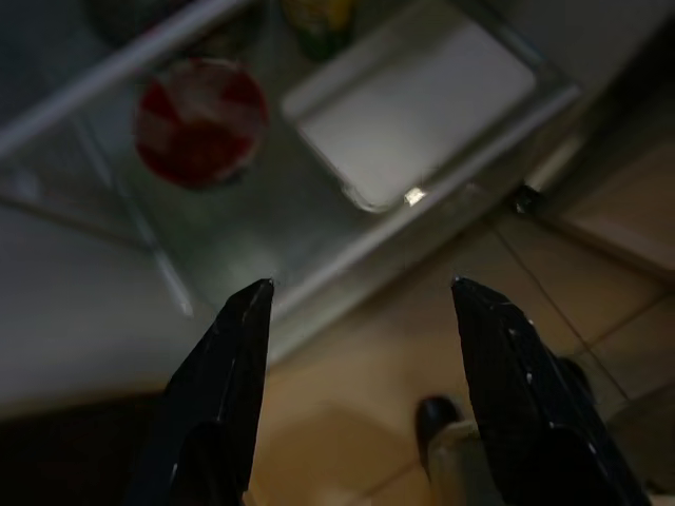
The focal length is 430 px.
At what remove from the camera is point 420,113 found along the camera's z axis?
0.432m

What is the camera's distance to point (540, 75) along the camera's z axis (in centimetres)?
45.4

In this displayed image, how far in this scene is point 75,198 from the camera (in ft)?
1.222

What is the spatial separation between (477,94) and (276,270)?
0.279 m

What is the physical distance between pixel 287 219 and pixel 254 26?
0.226 metres

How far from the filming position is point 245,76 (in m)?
0.452

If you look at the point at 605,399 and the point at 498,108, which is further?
the point at 605,399

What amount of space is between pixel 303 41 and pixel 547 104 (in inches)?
10.96

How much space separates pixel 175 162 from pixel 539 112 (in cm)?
39.6

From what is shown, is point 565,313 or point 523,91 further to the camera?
point 565,313

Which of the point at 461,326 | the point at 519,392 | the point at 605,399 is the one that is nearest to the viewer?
the point at 519,392

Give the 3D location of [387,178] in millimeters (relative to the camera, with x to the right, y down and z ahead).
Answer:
(45, -71, 421)

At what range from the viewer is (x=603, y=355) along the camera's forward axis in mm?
670

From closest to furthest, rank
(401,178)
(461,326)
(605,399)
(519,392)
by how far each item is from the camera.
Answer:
1. (519,392)
2. (461,326)
3. (401,178)
4. (605,399)

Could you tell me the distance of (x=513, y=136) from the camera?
1.513 ft

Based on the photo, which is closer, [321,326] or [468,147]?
[468,147]

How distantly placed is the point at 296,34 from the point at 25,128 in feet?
1.068

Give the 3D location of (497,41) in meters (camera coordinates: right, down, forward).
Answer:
(0.165, -0.222, 0.452)

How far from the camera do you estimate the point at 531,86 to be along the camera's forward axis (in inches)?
16.78

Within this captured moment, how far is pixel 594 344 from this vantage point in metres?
0.675

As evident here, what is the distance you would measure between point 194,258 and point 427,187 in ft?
0.903

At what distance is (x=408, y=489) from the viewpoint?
66.8 cm

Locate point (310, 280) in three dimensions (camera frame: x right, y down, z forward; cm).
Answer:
(-3.3, 3.2, 46.6)
